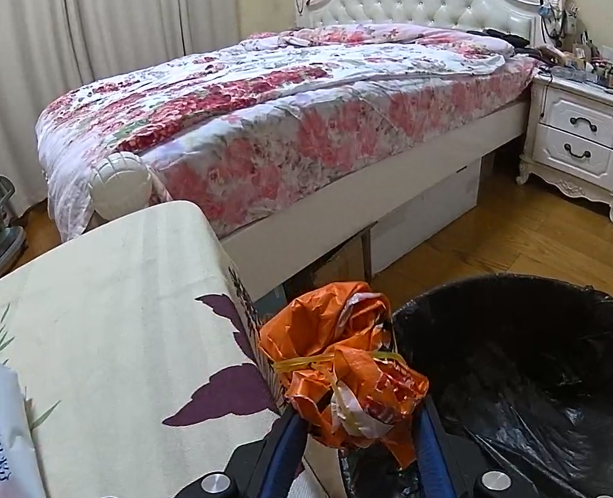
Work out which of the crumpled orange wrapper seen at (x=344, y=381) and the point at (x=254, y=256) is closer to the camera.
Looks like the crumpled orange wrapper seen at (x=344, y=381).
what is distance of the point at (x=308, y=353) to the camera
115 millimeters from the camera.
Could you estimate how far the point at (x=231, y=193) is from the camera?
Roughly 646 millimeters.
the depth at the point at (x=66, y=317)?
215 millimeters from the camera.
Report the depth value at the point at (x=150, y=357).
The camera is 178 millimeters from the point at (x=150, y=357).
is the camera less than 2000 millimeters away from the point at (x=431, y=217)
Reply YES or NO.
YES
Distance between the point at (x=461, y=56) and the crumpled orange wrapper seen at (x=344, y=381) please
roughly 1377 millimeters
